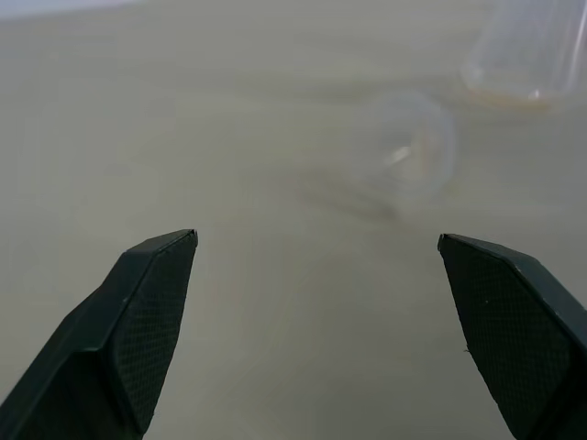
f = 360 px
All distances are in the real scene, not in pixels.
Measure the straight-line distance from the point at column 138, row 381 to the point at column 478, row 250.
~0.075 m

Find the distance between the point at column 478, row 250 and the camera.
~0.082 m

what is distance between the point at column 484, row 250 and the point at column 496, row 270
~0.007 m

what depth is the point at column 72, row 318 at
~0.060 m

